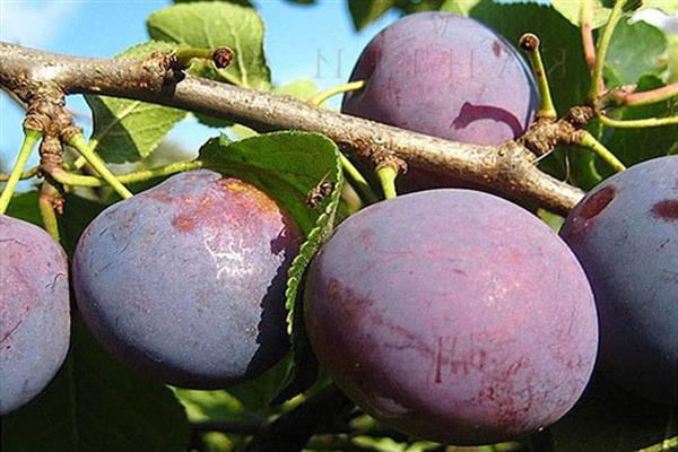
From the camera's viewpoint, the farther of the spot at (x=376, y=344) and the fruit stem located at (x=124, y=177) is the fruit stem located at (x=124, y=177).
The leaf located at (x=292, y=189) sits 0.27 meters from the camera.
The camera is separated from the plum located at (x=453, y=315) by 0.24 meters.
The direct distance between the plum located at (x=453, y=315) and the leaf located at (x=292, y=189) works out to 0.04 meters.
The spot at (x=403, y=354) lies at roughly 0.24 meters from the camera.
